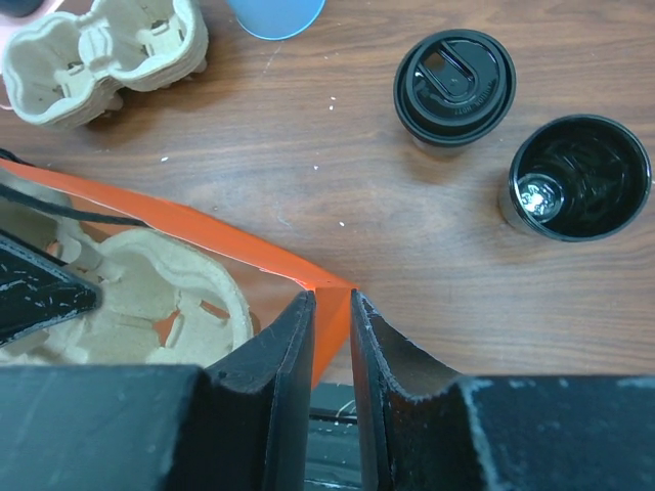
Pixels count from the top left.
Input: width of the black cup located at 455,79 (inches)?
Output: About 3.5 in.
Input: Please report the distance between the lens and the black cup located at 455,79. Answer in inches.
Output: About 11.6 in.
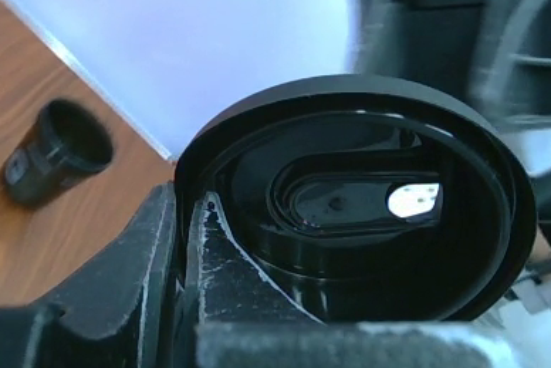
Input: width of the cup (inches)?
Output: About 2.8 in.
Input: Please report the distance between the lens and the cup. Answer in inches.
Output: About 21.0 in.
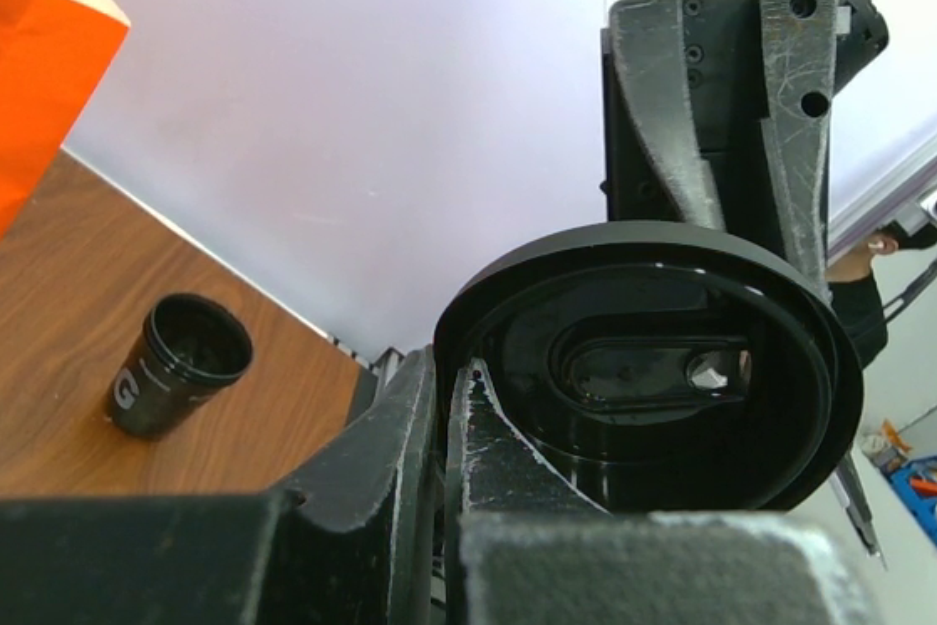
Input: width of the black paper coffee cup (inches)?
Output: About 2.8 in.
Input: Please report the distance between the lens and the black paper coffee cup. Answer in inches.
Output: About 19.2 in.
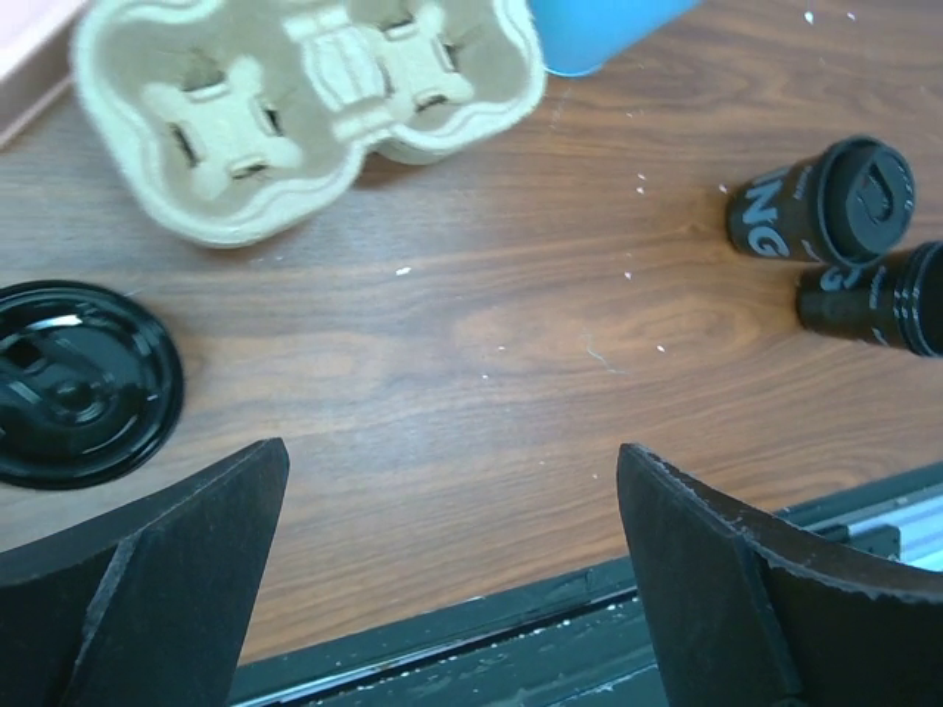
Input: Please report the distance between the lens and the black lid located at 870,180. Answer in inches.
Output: About 14.8 in.
